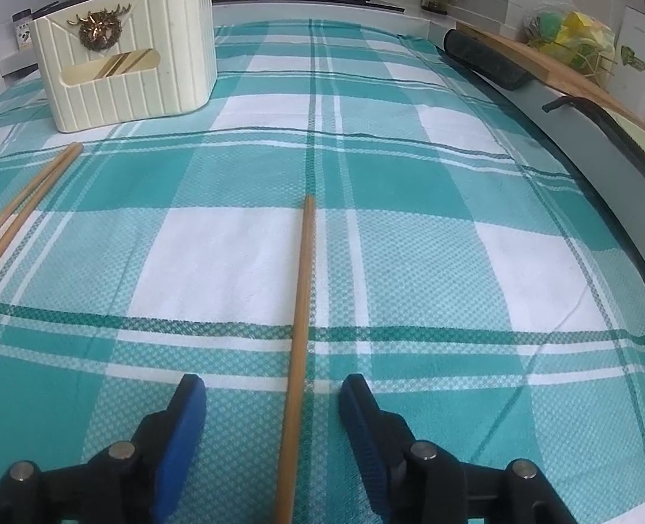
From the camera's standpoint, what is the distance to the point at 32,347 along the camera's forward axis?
0.372 ft

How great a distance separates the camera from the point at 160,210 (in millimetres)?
182

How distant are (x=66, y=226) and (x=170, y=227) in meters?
0.070

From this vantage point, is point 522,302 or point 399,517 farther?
point 522,302

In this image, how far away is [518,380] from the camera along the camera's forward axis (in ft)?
0.425

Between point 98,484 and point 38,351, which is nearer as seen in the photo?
point 98,484

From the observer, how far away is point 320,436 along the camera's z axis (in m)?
0.110

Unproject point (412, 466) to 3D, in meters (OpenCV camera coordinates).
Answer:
(0.023, 0.047, 0.071)

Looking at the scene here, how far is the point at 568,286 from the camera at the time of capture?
172 millimetres

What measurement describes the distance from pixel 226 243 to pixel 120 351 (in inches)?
2.87

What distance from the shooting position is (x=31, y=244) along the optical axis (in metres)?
0.155

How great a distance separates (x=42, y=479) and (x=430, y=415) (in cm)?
12.5

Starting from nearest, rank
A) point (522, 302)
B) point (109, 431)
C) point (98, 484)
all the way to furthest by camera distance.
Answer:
point (98, 484)
point (109, 431)
point (522, 302)

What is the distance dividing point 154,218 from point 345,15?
25.21 inches

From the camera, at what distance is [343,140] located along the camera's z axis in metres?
0.251

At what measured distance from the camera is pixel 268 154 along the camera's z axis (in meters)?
0.229

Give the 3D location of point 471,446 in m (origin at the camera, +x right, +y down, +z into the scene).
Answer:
(0.058, 0.066, 0.110)

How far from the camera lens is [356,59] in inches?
17.06

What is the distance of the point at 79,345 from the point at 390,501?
0.131 metres

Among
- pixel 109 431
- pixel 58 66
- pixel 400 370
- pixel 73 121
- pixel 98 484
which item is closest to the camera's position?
pixel 98 484

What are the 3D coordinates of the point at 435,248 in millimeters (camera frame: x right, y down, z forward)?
(59, -8, 179)

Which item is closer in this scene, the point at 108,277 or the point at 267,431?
the point at 267,431

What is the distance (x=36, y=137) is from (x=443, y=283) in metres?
0.380
